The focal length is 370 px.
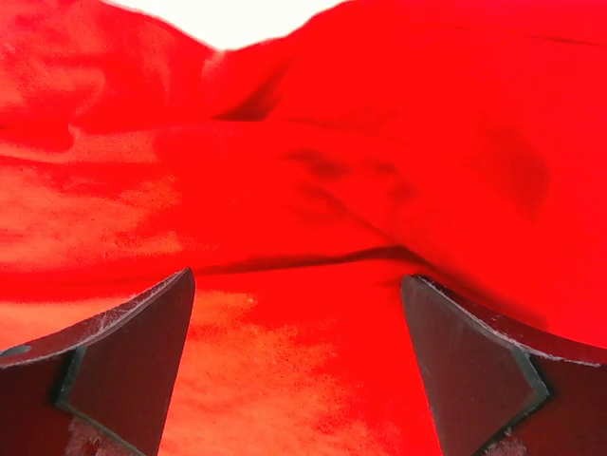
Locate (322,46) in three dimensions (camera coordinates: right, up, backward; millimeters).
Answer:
(8, 71, -144)

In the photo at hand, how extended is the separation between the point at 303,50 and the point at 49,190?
0.159m

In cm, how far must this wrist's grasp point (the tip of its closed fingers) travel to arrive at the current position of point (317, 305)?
2.7

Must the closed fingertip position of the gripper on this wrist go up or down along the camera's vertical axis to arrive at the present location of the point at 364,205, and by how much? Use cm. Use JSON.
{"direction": "up", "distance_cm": 3.0}

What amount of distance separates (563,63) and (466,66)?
0.030m

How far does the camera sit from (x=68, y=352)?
7.2 centimetres

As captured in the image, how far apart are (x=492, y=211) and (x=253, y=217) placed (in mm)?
98

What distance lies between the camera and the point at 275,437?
19.4 centimetres

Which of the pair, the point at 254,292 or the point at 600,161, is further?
the point at 254,292

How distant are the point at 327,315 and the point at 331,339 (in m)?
0.012

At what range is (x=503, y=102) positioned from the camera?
0.130 metres

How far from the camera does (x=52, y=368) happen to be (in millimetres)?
66

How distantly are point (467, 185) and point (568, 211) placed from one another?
3.5 centimetres

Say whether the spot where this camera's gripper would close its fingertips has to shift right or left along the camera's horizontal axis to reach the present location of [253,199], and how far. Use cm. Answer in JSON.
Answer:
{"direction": "left", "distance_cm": 2.0}

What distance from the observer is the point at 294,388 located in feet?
0.600

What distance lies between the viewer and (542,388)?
64 mm

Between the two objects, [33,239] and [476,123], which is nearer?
[476,123]

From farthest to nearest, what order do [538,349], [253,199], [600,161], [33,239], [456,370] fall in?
[33,239] > [253,199] > [600,161] > [456,370] > [538,349]

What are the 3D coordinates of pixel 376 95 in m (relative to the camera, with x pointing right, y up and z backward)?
(0.028, 0.051, -0.142)

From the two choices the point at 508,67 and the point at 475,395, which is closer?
the point at 475,395

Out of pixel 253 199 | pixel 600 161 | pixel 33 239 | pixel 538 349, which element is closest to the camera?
pixel 538 349

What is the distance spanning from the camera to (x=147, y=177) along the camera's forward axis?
7.10 inches

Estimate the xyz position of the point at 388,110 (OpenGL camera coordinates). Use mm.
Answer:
(33, 45, -142)

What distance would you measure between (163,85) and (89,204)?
7.8 cm

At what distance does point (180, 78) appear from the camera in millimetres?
165

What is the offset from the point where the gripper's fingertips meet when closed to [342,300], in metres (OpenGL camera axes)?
(0.020, -0.011, -0.016)

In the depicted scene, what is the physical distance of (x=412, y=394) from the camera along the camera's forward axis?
165 millimetres
